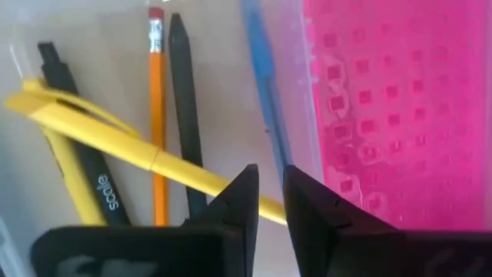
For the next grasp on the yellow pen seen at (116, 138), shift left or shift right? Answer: Left.
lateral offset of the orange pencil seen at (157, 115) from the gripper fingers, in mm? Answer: Left by 52 millimeters.
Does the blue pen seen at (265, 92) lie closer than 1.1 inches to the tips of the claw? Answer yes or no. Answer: No.
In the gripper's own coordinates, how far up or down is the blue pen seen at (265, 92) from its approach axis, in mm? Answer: Up by 32 millimeters.
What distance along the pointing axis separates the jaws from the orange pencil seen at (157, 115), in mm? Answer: 19 millimeters.
